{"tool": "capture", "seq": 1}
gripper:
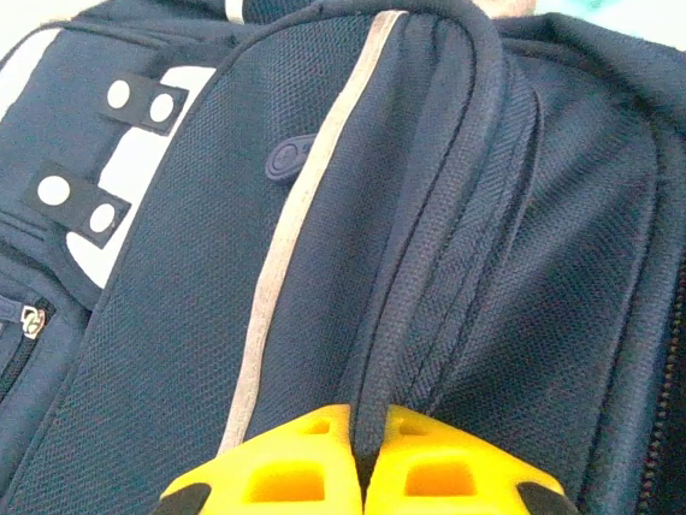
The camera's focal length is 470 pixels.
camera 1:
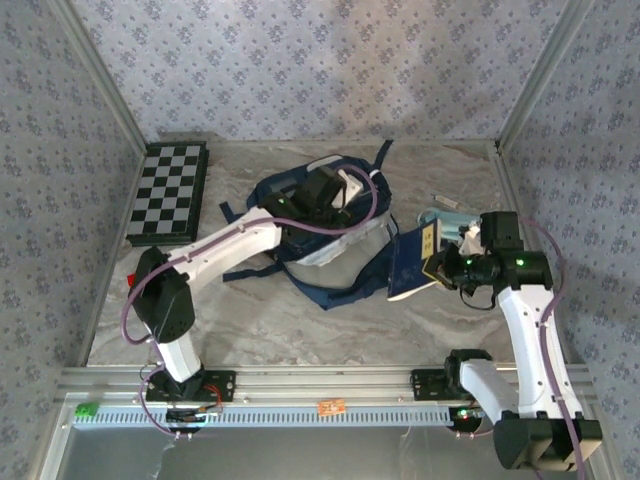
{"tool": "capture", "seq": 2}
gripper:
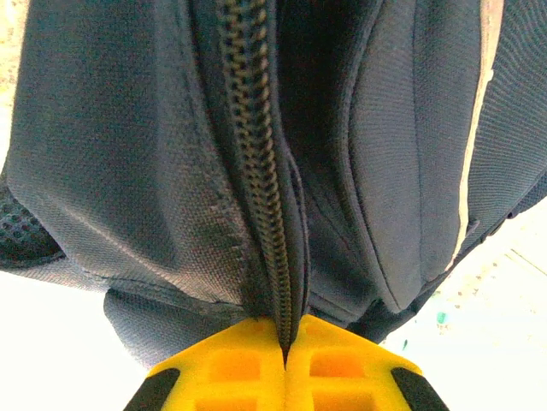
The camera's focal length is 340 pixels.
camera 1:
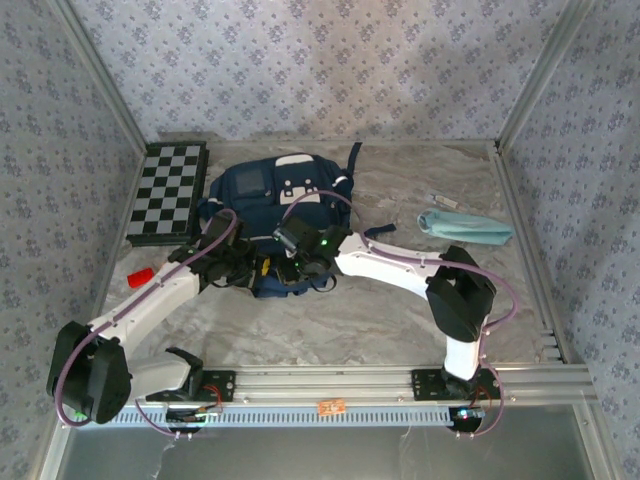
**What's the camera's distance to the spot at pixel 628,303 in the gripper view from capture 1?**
9.1 centimetres

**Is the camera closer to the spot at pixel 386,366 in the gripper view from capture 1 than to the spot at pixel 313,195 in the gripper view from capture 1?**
yes

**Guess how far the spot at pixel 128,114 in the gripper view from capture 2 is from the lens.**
6.8 centimetres

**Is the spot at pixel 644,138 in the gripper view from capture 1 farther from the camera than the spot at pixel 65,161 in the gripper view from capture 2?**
yes

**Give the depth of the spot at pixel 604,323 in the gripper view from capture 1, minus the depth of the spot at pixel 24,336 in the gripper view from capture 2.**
-8.6 centimetres

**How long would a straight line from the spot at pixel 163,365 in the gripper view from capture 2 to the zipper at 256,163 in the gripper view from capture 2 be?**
4.3 centimetres

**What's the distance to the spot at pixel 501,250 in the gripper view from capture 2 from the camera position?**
70.8 centimetres

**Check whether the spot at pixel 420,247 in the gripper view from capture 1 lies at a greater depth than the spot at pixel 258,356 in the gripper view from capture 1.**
no

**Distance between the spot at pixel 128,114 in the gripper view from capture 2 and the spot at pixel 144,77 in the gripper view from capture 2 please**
0.9 centimetres

